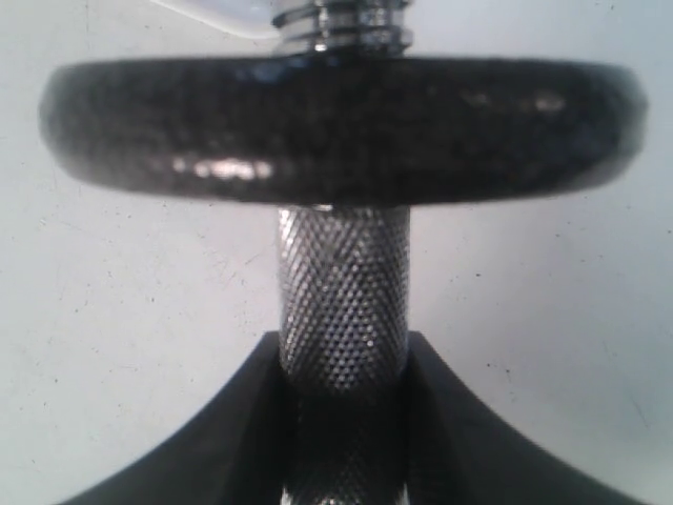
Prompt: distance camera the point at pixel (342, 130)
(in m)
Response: 0.062

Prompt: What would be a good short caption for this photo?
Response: Gripper at a knurled metal bar

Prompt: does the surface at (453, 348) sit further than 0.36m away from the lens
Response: no

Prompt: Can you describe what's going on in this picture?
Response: A metal bar with a textured grip stands out in the middle of the view, with a glossy dark disc fitted around it. Dark gripper fingers reach in from the bottom on either side of the bar. Behind it all is a pale, speckled surface with a few scuffs.

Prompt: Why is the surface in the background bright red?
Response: It isn't red; it's pale whitish grey.

